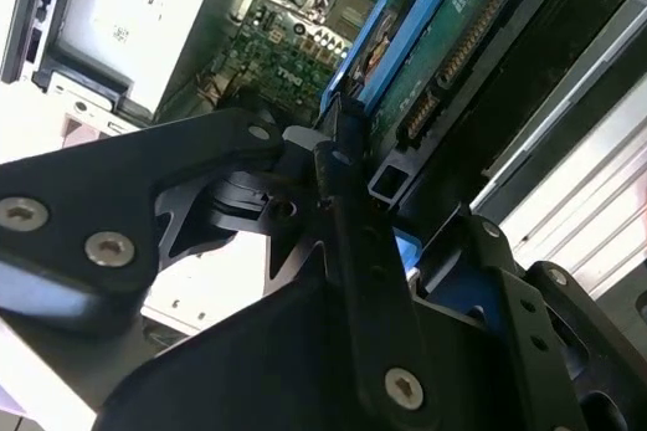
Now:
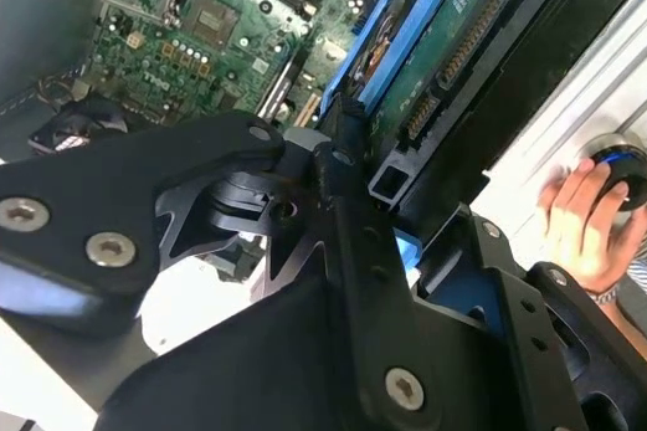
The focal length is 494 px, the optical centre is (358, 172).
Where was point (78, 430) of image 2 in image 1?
on the gripper
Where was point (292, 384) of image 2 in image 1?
on the gripper
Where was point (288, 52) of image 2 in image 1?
hidden
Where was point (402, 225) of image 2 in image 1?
moved
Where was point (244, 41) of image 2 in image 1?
hidden
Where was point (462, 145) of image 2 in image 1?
moved
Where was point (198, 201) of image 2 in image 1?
on the gripper
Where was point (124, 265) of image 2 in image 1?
on the gripper
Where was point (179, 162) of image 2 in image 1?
on the gripper
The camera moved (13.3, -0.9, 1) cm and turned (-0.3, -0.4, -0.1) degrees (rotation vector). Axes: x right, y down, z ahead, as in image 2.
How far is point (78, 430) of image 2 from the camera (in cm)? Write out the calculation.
Match in image 1: it moves with the camera, so can't triangulate
Depth ≈ 6.2 cm
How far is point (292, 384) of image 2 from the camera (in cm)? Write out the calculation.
Match in image 1: it moves with the camera, so can't triangulate
Depth ≈ 6.7 cm
